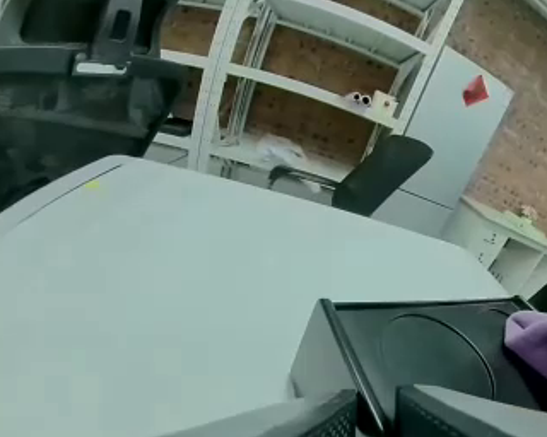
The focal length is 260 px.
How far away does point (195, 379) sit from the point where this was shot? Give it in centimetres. 17.2
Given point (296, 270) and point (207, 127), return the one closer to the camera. point (296, 270)
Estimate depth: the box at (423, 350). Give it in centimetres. 11.2
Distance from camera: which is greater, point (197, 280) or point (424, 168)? point (424, 168)
